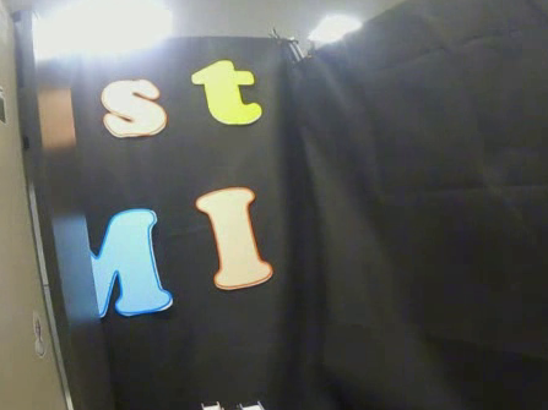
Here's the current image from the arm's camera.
Q1. I want to know how far the point at (395, 388) is from the point at (347, 404). Give it in centimeters.
A1. 17.2 cm

Q2. I want to know how far the point at (341, 241) is from the point at (283, 88). Give it in centimeters.
A2. 54.8 cm

Q3. I want to know how far the point at (185, 271) is from the point at (445, 305). Give it in centimeters.
A3. 63.1 cm

Q4. Say how much deeper the point at (283, 88) sits than the point at (445, 305). Give it in centimeters.
A4. 39.1 cm

Q5. distance from camera to the point at (347, 404) in centimeters?
A5. 93.2 cm

